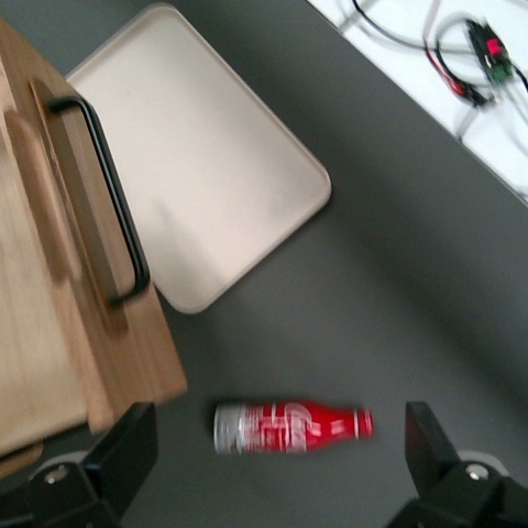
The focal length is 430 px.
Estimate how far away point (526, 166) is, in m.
0.54
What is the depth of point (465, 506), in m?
0.08
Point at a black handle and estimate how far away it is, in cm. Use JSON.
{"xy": [57, 105], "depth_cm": 30.6}
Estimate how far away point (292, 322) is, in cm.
54.7
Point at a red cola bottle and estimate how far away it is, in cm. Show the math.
Position in the image: (284, 426)
Edges: (213, 427), (372, 427)
Apparent size = 372 - 213 = 159 px
Physical size ≈ 18.8 cm
Distance from the camera = focal length · physical size / apparent size = 430 · 18.8 / 159 = 50.8 cm
